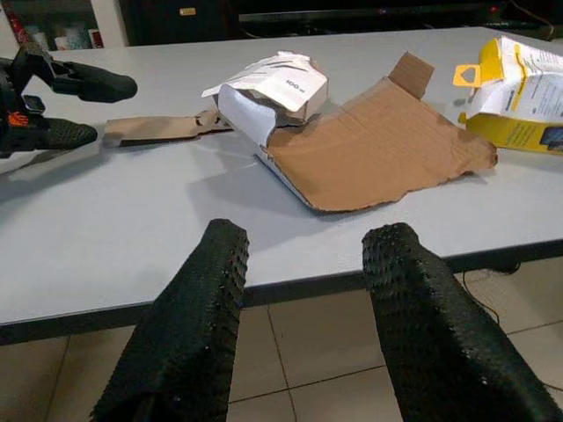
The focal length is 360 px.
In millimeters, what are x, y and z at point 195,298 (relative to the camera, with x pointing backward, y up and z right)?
(-65, -17, -16)

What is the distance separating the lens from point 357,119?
1.106 ft

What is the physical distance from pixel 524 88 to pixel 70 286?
34.4 cm

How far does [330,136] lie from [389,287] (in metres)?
0.257

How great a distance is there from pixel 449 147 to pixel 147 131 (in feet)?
0.892

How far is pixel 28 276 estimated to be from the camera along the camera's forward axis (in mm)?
200

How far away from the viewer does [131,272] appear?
0.659 feet

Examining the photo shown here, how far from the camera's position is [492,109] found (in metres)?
0.281

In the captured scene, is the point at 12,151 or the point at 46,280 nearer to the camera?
the point at 46,280

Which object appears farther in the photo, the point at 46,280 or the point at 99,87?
the point at 99,87

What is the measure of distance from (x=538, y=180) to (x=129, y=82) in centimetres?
33.2

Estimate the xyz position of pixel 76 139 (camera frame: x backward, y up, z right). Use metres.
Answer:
(-0.314, 0.060, -0.181)

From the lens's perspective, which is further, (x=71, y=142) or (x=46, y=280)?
(x=71, y=142)

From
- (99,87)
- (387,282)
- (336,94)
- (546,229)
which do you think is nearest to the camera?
(387,282)

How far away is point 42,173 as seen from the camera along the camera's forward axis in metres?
0.288

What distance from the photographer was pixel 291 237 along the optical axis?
0.223 metres

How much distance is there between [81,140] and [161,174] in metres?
0.096

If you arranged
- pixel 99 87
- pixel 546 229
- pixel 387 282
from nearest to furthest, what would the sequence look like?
pixel 387 282
pixel 546 229
pixel 99 87

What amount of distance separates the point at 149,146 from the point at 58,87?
0.090 m

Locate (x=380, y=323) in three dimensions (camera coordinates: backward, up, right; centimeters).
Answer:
(-9.0, -2.9, 2.5)

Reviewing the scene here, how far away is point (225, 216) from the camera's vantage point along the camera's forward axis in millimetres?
242

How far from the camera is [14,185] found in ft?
0.902

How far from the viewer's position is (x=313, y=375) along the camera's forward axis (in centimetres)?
86.5
